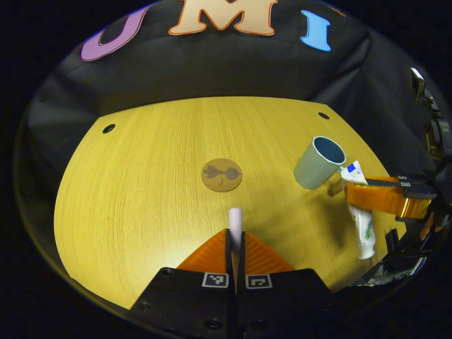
To place the cup at the coaster at pixel x=221, y=171, which direction across the image would it travel, left or right? -> left
Is the coaster at pixel x=221, y=171 over 0.1 m wide? (Y/N) -> N
